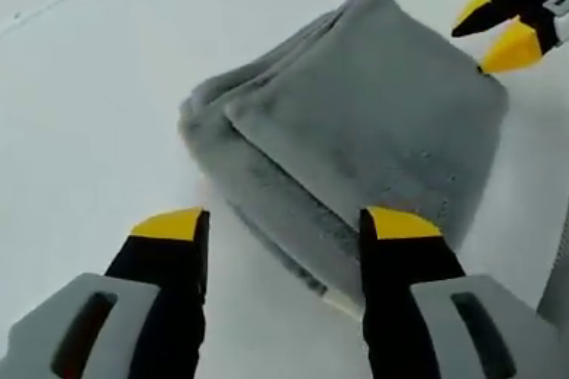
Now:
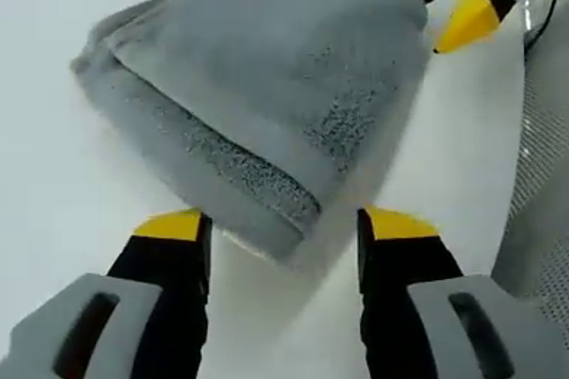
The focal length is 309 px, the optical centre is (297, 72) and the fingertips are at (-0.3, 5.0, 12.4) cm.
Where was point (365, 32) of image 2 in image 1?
[456, 121]
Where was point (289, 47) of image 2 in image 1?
[392, 132]
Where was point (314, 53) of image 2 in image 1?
[414, 142]
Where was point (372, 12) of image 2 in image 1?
[463, 101]
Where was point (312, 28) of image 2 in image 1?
[413, 115]
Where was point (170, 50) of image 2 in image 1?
[286, 124]
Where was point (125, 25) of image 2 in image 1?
[237, 90]
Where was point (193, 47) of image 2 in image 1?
[308, 123]
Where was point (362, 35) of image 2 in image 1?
[454, 125]
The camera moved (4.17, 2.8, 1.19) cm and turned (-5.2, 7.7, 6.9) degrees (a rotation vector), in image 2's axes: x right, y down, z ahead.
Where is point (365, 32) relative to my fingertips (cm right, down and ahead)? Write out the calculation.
In image 1: (456, 121)
Lens distortion: too large to triangulate
Depth by eye: about 17.2 cm
Right of the camera = (x - centre x) * depth / focal length = (365 - 297) * 17.2 / 309 = 3.8 cm
Down from the camera = (y - centre y) * depth / focal length = (32 - 72) * 17.2 / 309 = -2.2 cm
From the fingertips = (right, down, depth) - fingertips = (3.8, -2.2, 17.2) - (-0.3, 5.0, 12.4) = (4.1, -7.2, 4.8) cm
Is that point where the fingertips would close? no
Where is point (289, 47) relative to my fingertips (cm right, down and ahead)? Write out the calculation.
In image 1: (392, 132)
Lens distortion: too large to triangulate
Depth by eye: about 15.5 cm
Right of the camera = (x - centre x) * depth / focal length = (289 - 297) * 15.5 / 309 = -0.4 cm
Down from the camera = (y - centre y) * depth / focal length = (47 - 72) * 15.5 / 309 = -1.3 cm
From the fingertips = (right, down, depth) - fingertips = (-0.4, -1.3, 15.5) - (-0.3, 5.0, 12.4) = (-0.1, -6.3, 3.1) cm
Is that point where the fingertips would close? no
